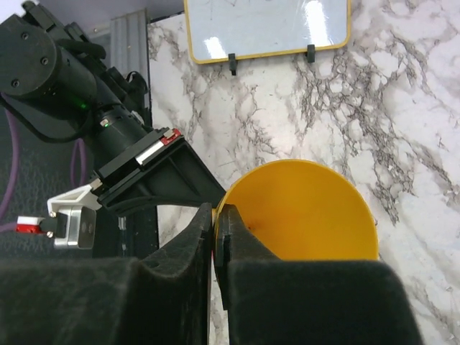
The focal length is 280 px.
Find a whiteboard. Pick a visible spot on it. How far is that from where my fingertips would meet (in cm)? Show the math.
Where the fingertips would meet: pixel (218, 208), depth ≈ 14.9 cm
Whiteboard: pixel (251, 29), depth ≈ 52.3 cm
Ahead = object depth − fingertip depth = 52.3 − 14.9 = 37.4 cm
Right of the fingertips ≈ 4.5 cm
Down from the fingertips ≈ -28.8 cm
Distance = √(ahead² + right² + down²) = √(37.4² + 4.5² + (-28.8)²) = 47.4 cm
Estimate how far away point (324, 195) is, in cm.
16.2
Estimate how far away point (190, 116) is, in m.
0.555
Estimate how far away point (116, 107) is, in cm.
28.5
